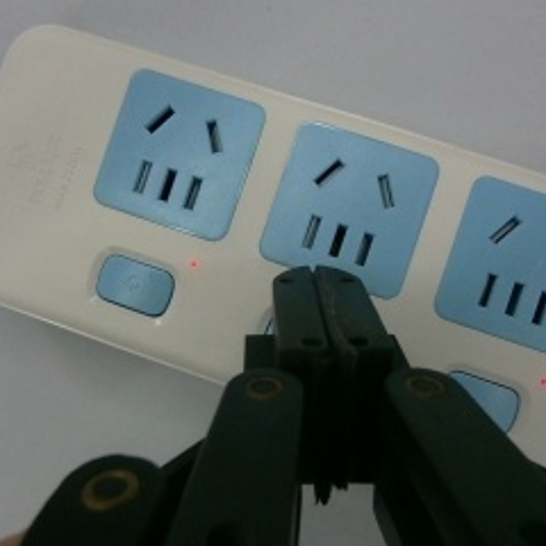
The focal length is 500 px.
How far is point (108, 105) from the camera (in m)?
0.118
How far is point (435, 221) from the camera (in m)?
0.112
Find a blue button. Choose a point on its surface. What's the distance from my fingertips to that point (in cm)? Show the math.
Where the fingertips would meet: at (315, 306), depth ≈ 11.4 cm
Blue button: at (133, 283), depth ≈ 11.7 cm
Forward = object depth − fingertip depth = 11.7 − 11.4 = 0.3 cm
Right of the fingertips ≈ -4.3 cm
Down from the fingertips ≈ -0.5 cm
Total distance = √(forward² + right² + down²) = √(0.3² + (-4.3)² + (-0.5)²) = 4.3 cm
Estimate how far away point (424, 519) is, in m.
0.063
